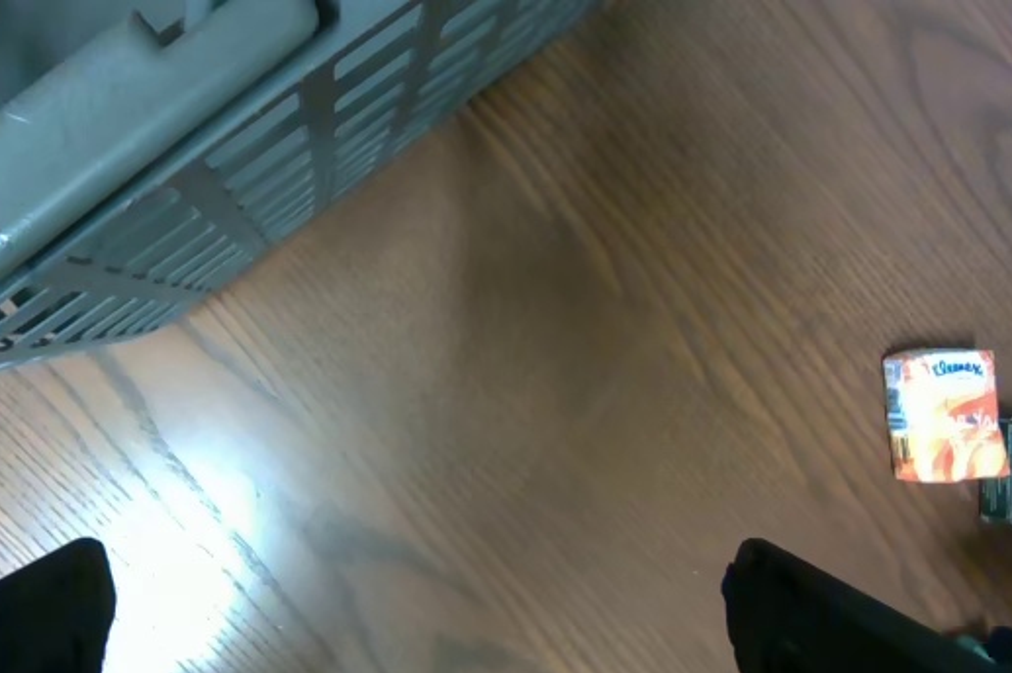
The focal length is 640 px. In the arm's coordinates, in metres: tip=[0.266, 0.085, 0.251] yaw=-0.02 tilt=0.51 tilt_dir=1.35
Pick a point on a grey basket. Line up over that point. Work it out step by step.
Grey basket: at (181, 137)
Where the gripper would land: (359, 434)
Gap right in the picture ~ -0.041 m
Gap up in the picture ~ 0.075 m
Picture right, in the arm's axes = (cos(yaw), sin(yaw)) = (cos(-0.02), sin(-0.02)) = (1.000, -0.020)
Picture up, in the arm's axes = (-sin(yaw), cos(yaw)) = (0.020, 1.000)
Move = gap right * picture right + gap up * picture up = -0.041 * (1.000, -0.020) + 0.075 * (0.020, 1.000) = (-0.040, 0.076) m
Goal = tip + move = (0.266, 0.085) + (-0.040, 0.076) = (0.226, 0.161) m
Length of the move = sqrt((-0.040)**2 + 0.076**2) = 0.086 m
Lined up already (within 0.02 m)? 0.086 >= 0.02, so no
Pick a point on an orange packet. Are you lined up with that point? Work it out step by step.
Orange packet: at (942, 380)
Where the gripper would land: (359, 434)
Gap right in the picture ~ 0.326 m
Gap up in the picture ~ 0.033 m
Picture right, in the arm's axes = (cos(yaw), sin(yaw)) = (cos(-0.02), sin(-0.02)) = (1.000, -0.020)
Picture up, in the arm's axes = (-sin(yaw), cos(yaw)) = (0.020, 1.000)
Move = gap right * picture right + gap up * picture up = 0.326 * (1.000, -0.020) + 0.033 * (0.020, 1.000) = (0.327, 0.026) m
Goal = tip + move = (0.266, 0.085) + (0.327, 0.026) = (0.593, 0.111) m
Length of the move = sqrt(0.327**2 + 0.026**2) = 0.328 m
Lined up (within 0.02 m)? 0.328 >= 0.02, so no
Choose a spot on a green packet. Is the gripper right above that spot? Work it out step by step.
Green packet: at (1007, 507)
Where the gripper would land: (359, 434)
Gap right in the picture ~ 0.380 m
Gap up in the picture ~ -0.042 m
Picture right, in the arm's axes = (cos(yaw), sin(yaw)) = (cos(-0.02), sin(-0.02)) = (1.000, -0.020)
Picture up, in the arm's axes = (-sin(yaw), cos(yaw)) = (0.020, 1.000)
Move = gap right * picture right + gap up * picture up = 0.380 * (1.000, -0.020) + (-0.042) * (0.020, 1.000) = (0.379, -0.050) m
Goal = tip + move = (0.266, 0.085) + (0.379, -0.050) = (0.645, 0.035) m
Length of the move = sqrt(0.379**2 + (-0.050)**2) = 0.382 m
Lined up (within 0.02 m)? 0.382 >= 0.02, so no
